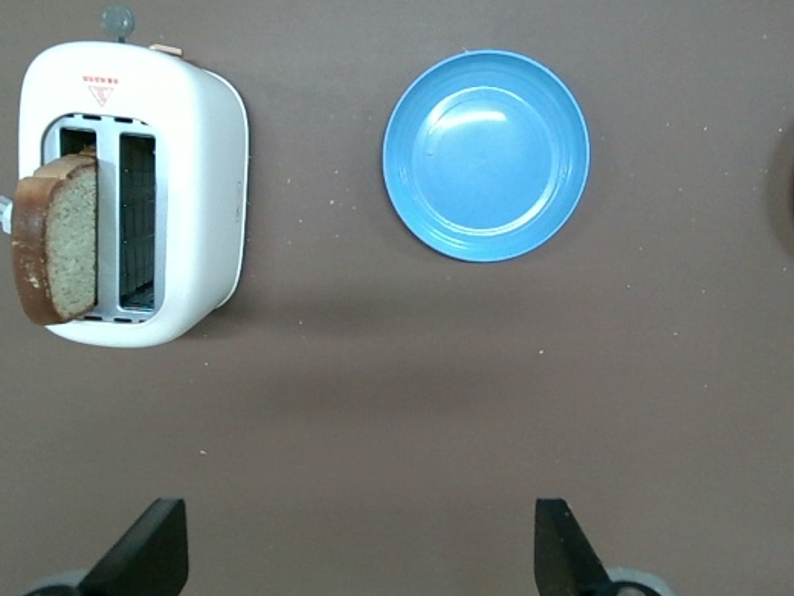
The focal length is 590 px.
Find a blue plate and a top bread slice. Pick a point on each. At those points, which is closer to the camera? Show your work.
Blue plate: at (484, 150), depth ≈ 58.1 cm
Top bread slice: at (54, 205), depth ≈ 36.5 cm
Compare the depths: 36.5 < 58.1
Answer: top bread slice
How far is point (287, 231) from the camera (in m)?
0.597
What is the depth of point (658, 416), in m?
0.658
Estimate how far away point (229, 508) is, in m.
0.659
